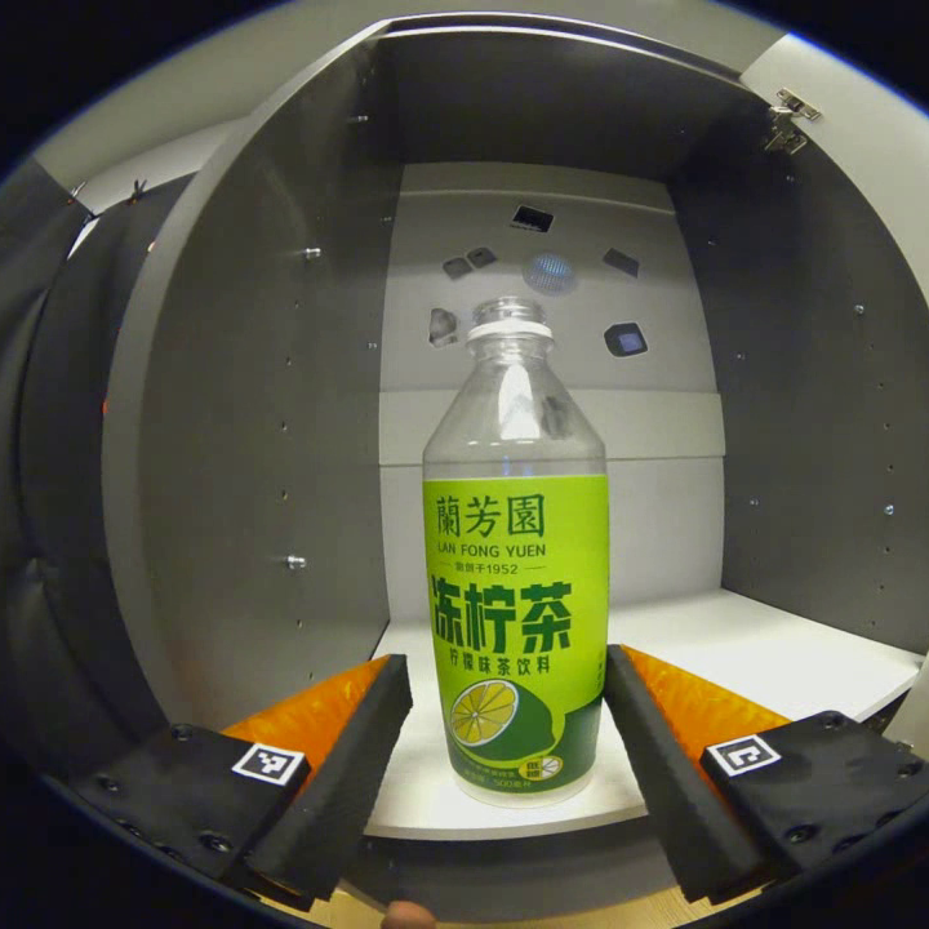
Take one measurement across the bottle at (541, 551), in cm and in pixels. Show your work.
True span: about 5.3 cm
Edge pixels: (427, 551), (608, 551)
Span in pixels = 608 - 427 = 181 px
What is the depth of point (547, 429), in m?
0.116
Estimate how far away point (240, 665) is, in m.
0.108
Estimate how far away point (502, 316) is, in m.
0.131
